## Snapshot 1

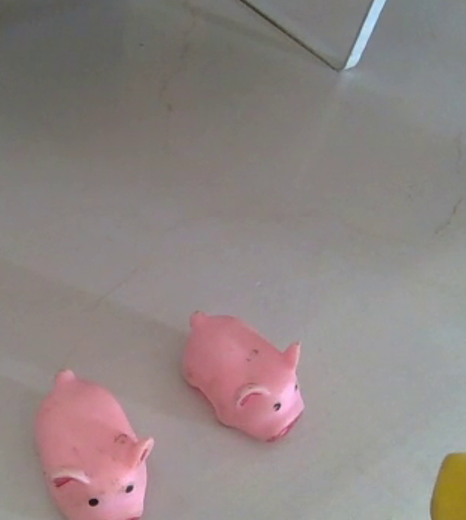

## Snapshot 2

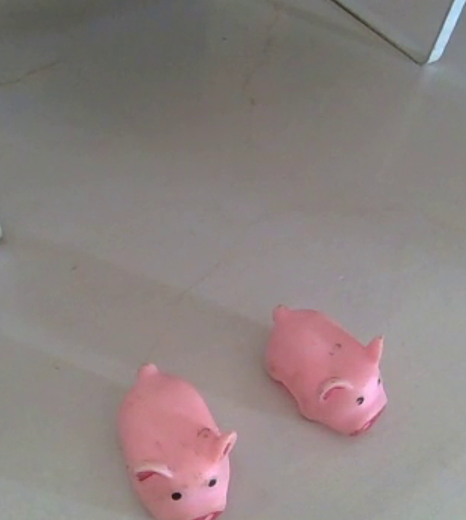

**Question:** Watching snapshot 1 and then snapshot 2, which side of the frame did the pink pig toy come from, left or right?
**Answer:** Left

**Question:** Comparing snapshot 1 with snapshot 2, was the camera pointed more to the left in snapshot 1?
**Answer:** No

